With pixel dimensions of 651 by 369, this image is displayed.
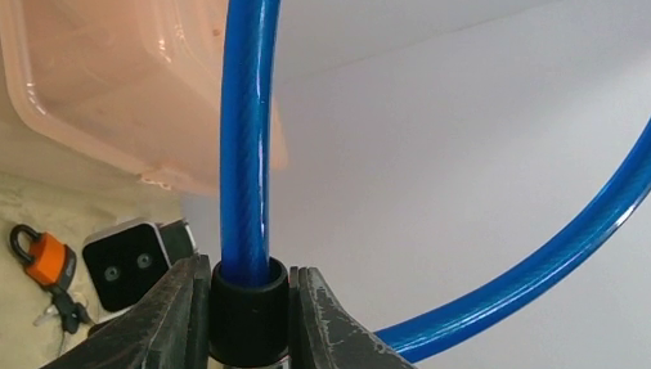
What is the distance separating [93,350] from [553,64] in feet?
3.138

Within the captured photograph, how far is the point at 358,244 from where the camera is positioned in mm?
877

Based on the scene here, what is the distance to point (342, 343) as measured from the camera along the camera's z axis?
0.090 m

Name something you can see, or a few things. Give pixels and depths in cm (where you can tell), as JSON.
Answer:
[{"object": "small orange padlock", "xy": [43, 256], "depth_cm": 46.9}, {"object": "cable", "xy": [248, 64]}]

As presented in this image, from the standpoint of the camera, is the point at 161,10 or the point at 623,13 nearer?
the point at 161,10

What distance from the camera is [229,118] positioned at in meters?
0.119

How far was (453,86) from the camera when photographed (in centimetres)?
94.0

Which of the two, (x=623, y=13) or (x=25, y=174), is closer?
(x=25, y=174)

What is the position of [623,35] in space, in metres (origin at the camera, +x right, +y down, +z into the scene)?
(0.474, -0.239, 0.920)

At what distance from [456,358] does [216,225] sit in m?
0.430

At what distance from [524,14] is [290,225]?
0.534 meters

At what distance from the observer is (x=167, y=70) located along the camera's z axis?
1.170 ft

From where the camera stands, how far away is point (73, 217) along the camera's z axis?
56.4 centimetres

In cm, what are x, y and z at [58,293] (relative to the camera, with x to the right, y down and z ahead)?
(-24.7, 10.1, 49.0)

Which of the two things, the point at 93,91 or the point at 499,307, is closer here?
the point at 499,307

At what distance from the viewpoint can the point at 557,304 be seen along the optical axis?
31.51 inches

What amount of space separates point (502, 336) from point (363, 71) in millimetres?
486

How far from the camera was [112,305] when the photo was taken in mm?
290
